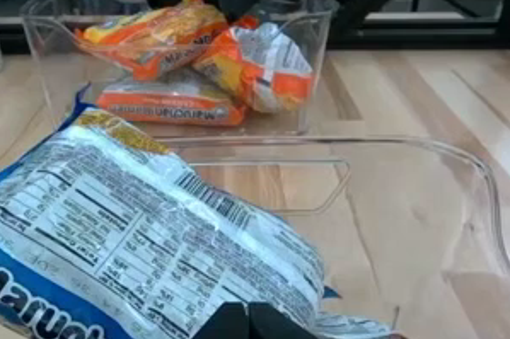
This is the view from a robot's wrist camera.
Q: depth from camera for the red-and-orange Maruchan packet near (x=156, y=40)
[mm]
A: 484 mm
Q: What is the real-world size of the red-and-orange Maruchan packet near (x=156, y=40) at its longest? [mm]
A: 117 mm
